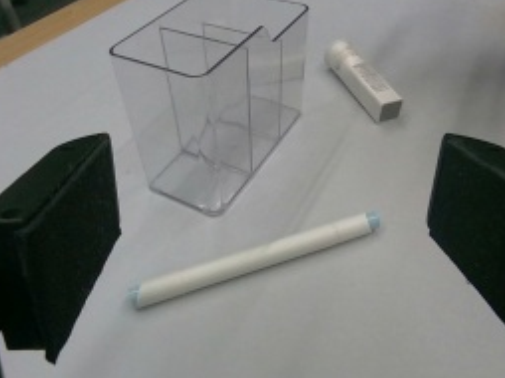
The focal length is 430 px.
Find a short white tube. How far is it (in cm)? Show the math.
Location: (380, 100)
Edge pixels: (352, 92), (375, 70)
Apparent size = √((375 - 352)² + (92 - 70)²) = 32 px
Actual size ≈ 2.5 cm
Depth = focal length · actual size / apparent size = 430 · 2.5 / 32 = 33.6 cm
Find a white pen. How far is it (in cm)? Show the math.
Location: (249, 261)
Edge pixels: (132, 297), (379, 220)
Apparent size = √((379 - 132)² + (297 - 220)²) = 259 px
Actual size ≈ 14.7 cm
Depth = focal length · actual size / apparent size = 430 · 14.7 / 259 = 24.4 cm
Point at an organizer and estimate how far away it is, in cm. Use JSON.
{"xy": [201, 54], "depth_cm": 25.3}
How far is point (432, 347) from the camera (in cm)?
21.1
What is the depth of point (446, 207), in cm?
9.9
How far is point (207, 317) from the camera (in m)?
0.23
